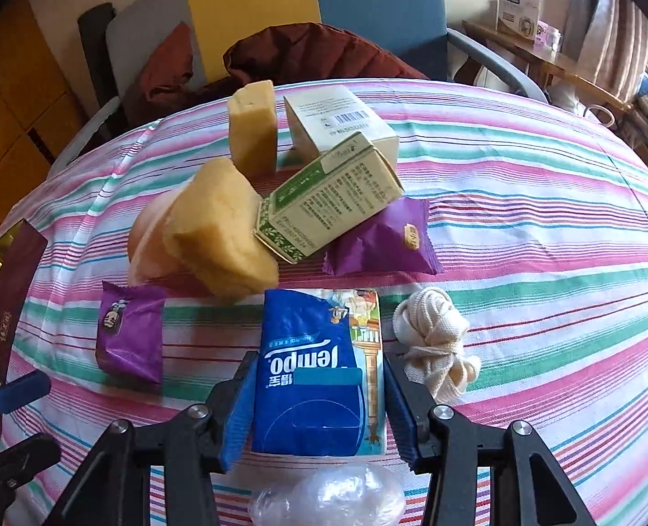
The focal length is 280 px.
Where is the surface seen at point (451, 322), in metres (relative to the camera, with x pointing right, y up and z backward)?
(0.054, -0.025, -0.107)

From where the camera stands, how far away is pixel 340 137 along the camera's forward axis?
14.9 cm

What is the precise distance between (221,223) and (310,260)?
67 millimetres

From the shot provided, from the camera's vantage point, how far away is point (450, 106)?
256 mm

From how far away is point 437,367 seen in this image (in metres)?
0.10

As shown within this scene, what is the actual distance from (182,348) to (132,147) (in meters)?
0.33

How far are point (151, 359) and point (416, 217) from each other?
163 millimetres

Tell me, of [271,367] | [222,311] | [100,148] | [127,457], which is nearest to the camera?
[127,457]

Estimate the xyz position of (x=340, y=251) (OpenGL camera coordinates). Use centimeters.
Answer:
(0.9, 0.6, -14.1)

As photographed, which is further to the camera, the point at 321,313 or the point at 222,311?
the point at 222,311

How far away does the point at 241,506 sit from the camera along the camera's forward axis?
0.294 feet

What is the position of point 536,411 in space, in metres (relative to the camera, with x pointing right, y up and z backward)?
(0.113, -0.075, -0.098)

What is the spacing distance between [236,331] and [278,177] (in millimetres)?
124

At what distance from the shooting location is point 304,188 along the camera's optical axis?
0.423 ft

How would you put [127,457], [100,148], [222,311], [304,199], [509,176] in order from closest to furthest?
[127,457]
[304,199]
[222,311]
[509,176]
[100,148]

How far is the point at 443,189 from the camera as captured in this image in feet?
0.61

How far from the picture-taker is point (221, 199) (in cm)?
11.5

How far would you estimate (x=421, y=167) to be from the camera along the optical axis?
0.20 m

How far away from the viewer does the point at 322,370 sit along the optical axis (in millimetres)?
100

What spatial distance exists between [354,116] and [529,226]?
5.80 inches

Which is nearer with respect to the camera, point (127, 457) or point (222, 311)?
point (127, 457)

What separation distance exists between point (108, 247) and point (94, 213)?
0.09 metres
